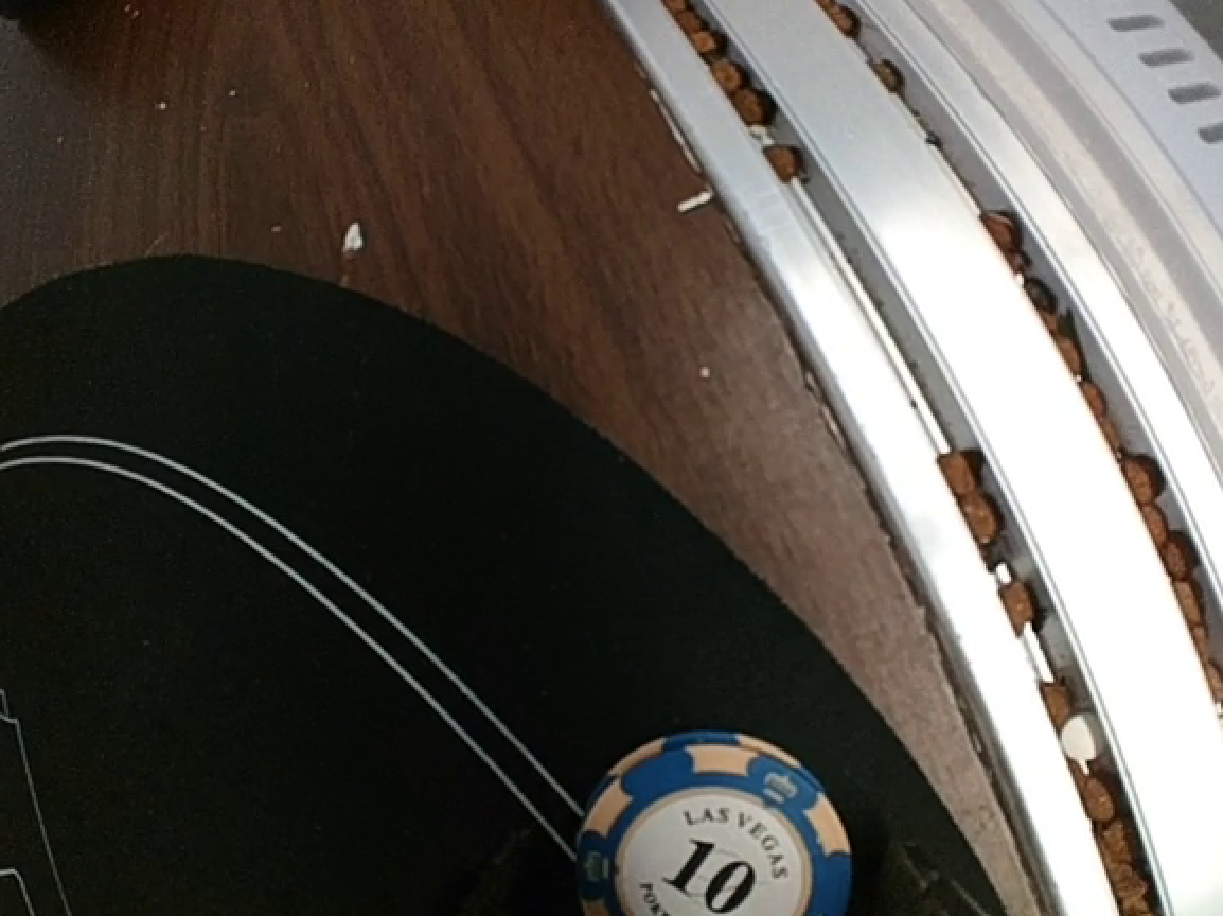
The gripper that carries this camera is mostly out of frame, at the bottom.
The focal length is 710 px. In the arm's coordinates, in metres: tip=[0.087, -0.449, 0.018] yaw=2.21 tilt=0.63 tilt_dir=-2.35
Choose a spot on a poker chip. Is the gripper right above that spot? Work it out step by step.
Poker chip: at (715, 857)
Going straight down, the gripper lands at: (704, 878)
Offset right in the image: about 0.003 m
Offset up in the image: about 0.005 m
Image right, in the arm's axes = (cos(yaw), sin(yaw)) = (cos(2.21), sin(2.21)) = (-0.597, 0.803)
Image up, in the arm's axes = (-sin(yaw), cos(yaw)) = (-0.803, -0.597)
Move = offset right * image right + offset up * image up = 0.003 * (-0.597, 0.803) + 0.005 * (-0.803, -0.597) = (-0.006, -0.001) m
Target = tip + move = (0.087, -0.449) + (-0.006, -0.001) = (0.081, -0.450) m
Length of the move = sqrt((-0.006)^2 + (-0.001)^2) = 0.006 m
Lined up (within 0.02 m)? 0.006 < 0.02, so yes
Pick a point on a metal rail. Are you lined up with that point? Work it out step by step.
Metal rail: at (986, 384)
Going straight down, the gripper lands at: (704, 878)
Offset right in the image: about 0.045 m
Offset up in the image: about 0.075 m
Image right, in the arm's axes = (cos(yaw), sin(yaw)) = (cos(2.21), sin(2.21)) = (-0.597, 0.803)
Image up, in the arm's axes = (-sin(yaw), cos(yaw)) = (-0.803, -0.597)
Move = offset right * image right + offset up * image up = 0.045 * (-0.597, 0.803) + 0.075 * (-0.803, -0.597) = (-0.087, -0.009) m
Target = tip + move = (0.087, -0.449) + (-0.087, -0.009) = (0.000, -0.458) m
Length of the move = sqrt((-0.087)^2 + (-0.009)^2) = 0.087 m
Lined up (within 0.02 m)? 0.087 >= 0.02, so no
